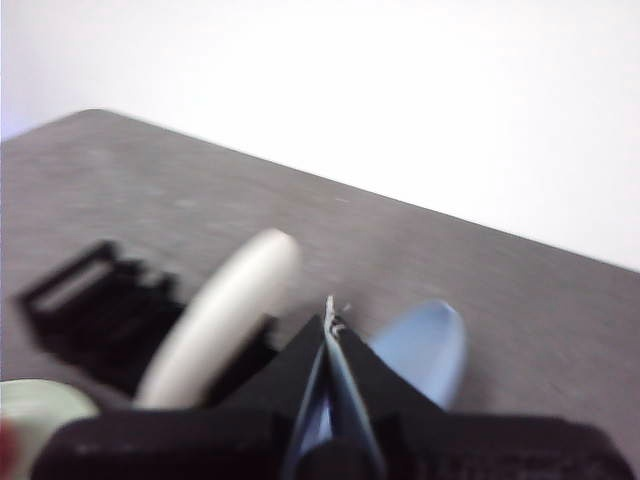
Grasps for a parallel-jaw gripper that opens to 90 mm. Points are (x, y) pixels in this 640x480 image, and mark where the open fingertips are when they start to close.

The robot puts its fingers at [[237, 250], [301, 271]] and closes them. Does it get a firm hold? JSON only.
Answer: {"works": false, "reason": "off_balance"}

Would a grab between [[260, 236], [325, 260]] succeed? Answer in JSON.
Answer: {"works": false, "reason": "slips"}

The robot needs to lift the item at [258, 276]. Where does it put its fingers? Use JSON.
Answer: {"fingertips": [[220, 271], [289, 301]]}

